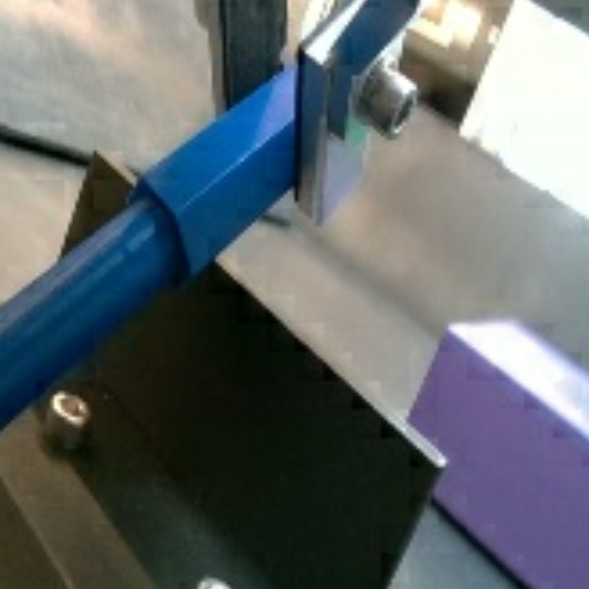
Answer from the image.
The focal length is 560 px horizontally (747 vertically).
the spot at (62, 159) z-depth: 336 millimetres
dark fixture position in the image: (235, 511)
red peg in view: No
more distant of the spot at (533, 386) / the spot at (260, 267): The spot at (260, 267)
